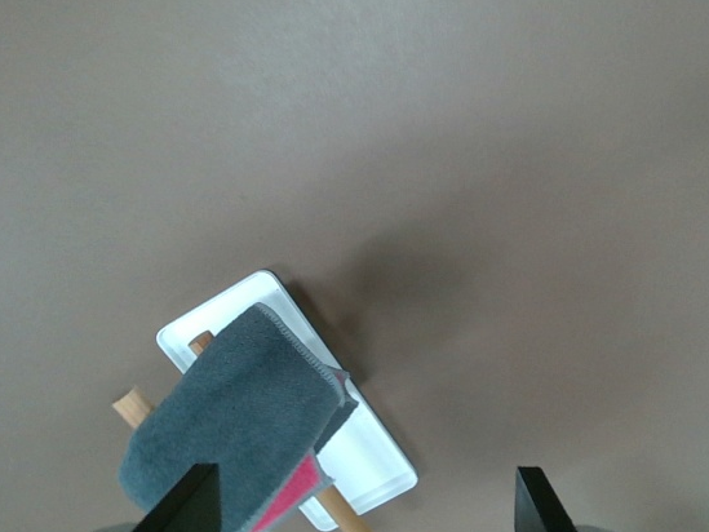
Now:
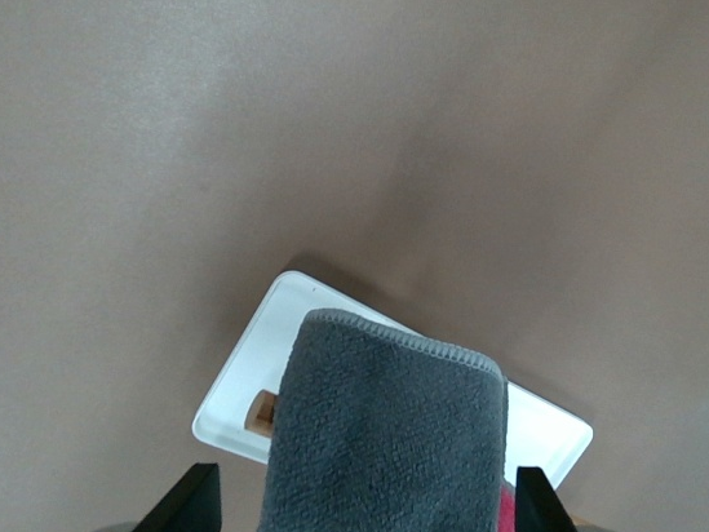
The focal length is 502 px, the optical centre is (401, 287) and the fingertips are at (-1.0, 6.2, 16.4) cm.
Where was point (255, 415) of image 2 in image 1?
[196, 341]
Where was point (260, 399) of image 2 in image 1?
[203, 334]
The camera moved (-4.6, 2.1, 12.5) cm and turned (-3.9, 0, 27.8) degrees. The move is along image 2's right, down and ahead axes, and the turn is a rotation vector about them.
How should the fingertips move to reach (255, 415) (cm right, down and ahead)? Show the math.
In image 1: (196, 341)
Lens distortion: small, but the shift is too small to rely on once the turn is undone
Depth by eye ~ 16.9 cm
Right of the camera = (x - centre x) * depth / focal length = (255 - 401) * 16.9 / 502 = -4.9 cm
Down from the camera = (y - centre y) * depth / focal length = (415 - 287) * 16.9 / 502 = 4.3 cm
Offset = (right, down, depth) - fingertips = (-4.9, 4.3, 16.9) - (-1.0, 6.2, 16.4) = (-3.9, -1.9, 0.5) cm
Would the fingertips close on that exact spot? no
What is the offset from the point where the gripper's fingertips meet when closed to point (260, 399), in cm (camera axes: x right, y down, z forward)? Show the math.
In image 1: (203, 334)
Lens distortion: small
Without the rotation = (203, 334) rotated by (3.9, 0, -27.8) degrees = (241, 387)
Parallax in x = 241 - 260 = -19 px
Pixels from centre = 241 - 401 = -160 px
Depth = (focal length * move right - pixels from centre * move ahead) / parallax = (502 * (-4.6) - (-160) * 12.5) / (-19) = (-2309.2 - (-2000)) / (-19) = -309.2 / (-19) = 16.3 cm
Right of the camera = (x - centre x) * depth / focal length = (260 - 401) * 16.3 / 502 = -4.6 cm
Down from the camera = (y - centre y) * depth / focal length = (399 - 287) * 16.3 / 502 = 3.6 cm
Offset = (right, down, depth) - fingertips = (-4.6, 3.6, 16.3) - (-1.0, 6.2, 16.4) = (-3.6, -2.6, -0.1) cm
Would the fingertips close on that exact spot? no
